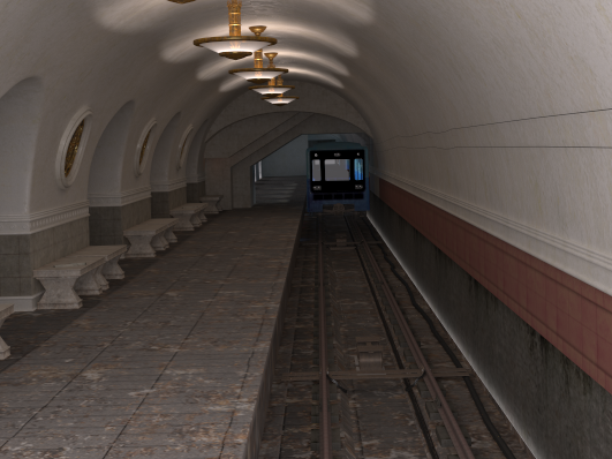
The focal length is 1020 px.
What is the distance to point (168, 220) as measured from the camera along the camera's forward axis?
70.6 feet

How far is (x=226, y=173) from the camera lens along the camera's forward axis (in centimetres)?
3313

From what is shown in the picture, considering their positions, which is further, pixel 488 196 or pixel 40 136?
pixel 40 136

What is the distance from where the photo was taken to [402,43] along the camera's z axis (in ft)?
40.3

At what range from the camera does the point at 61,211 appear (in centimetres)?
1455

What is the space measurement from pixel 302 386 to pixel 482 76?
526 cm

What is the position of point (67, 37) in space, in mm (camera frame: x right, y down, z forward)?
(-2664, -2144, 11355)

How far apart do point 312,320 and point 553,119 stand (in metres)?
10.8

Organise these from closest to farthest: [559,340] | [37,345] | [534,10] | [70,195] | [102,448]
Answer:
1. [534,10]
2. [102,448]
3. [559,340]
4. [37,345]
5. [70,195]

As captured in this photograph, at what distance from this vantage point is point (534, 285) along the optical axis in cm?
921

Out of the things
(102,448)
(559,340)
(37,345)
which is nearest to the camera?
(102,448)

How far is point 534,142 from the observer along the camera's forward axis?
8.39 metres

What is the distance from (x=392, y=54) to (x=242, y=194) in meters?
20.4

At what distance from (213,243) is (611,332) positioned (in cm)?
1524

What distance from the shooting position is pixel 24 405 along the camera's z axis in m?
8.26

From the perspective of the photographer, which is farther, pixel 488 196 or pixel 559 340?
pixel 488 196

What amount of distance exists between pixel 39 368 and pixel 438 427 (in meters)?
4.06

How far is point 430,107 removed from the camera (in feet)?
46.7

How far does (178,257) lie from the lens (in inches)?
747

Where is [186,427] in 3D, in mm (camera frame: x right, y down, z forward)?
(-860, 1415, 7475)

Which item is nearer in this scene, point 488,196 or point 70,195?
point 488,196

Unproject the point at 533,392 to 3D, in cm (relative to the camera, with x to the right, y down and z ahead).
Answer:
(219, 157, 994)

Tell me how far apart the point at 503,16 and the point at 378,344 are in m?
8.31
